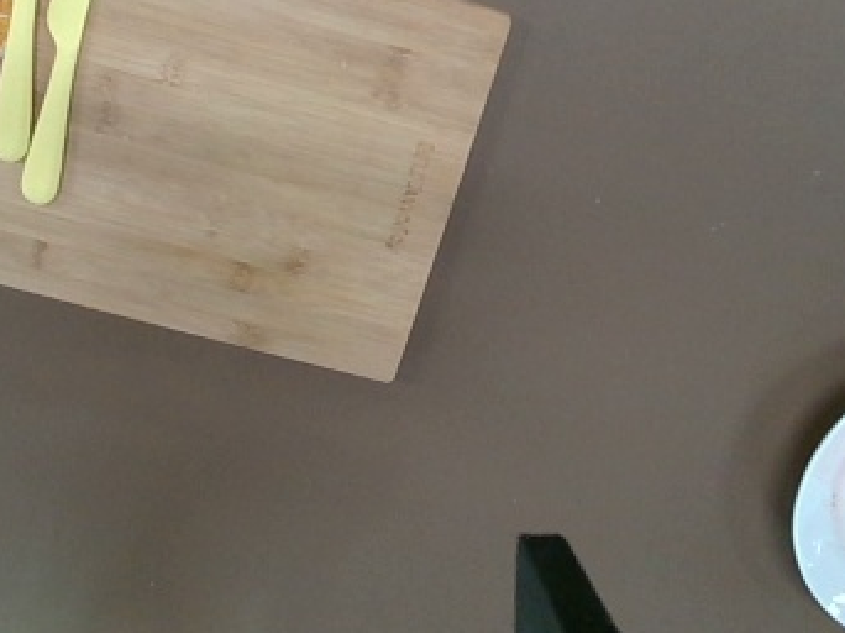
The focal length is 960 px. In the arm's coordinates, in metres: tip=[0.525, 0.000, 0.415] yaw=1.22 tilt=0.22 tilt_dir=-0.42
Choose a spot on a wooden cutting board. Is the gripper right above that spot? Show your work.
Wooden cutting board: at (275, 114)
Going straight down, the gripper lands at: (288, 89)
Offset right in the picture ≈ -0.007 m
Offset up in the picture ≈ -0.014 m
Picture right, in the arm's axes = (cos(yaw), sin(yaw)) = (cos(1.22), sin(1.22)) = (0.344, 0.939)
Picture up, in the arm's axes = (-sin(yaw), cos(yaw)) = (-0.939, 0.344)
Move = offset right × picture right + offset up × picture up = -0.007 × (0.344, 0.939) + (-0.014) × (-0.939, 0.344) = (0.011, -0.011) m
Goal = tip + move = (0.525, 0.000) + (0.011, -0.011) = (0.536, -0.011) m
Distance to move = √(0.011² + (-0.011)²) = 0.016 m
Lined up (within 0.02 m)? 0.016 < 0.02, so yes
